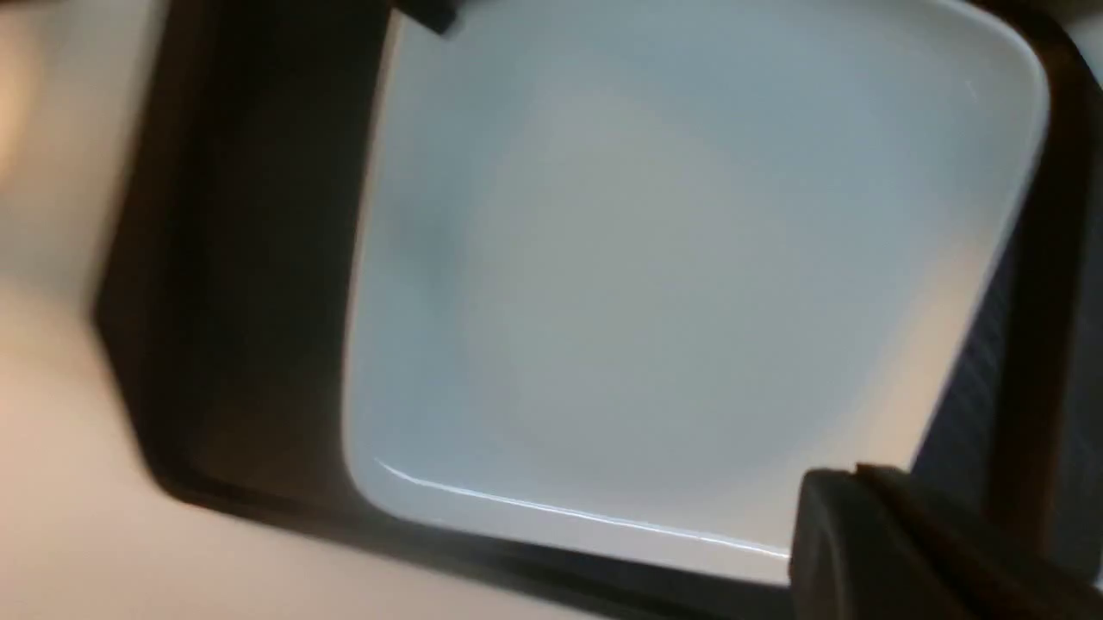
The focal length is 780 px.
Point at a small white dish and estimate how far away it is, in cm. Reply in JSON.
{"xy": [694, 192], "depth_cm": 35.3}
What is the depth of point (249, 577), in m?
0.35
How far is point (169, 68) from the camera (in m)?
0.37
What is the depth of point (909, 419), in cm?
34.0
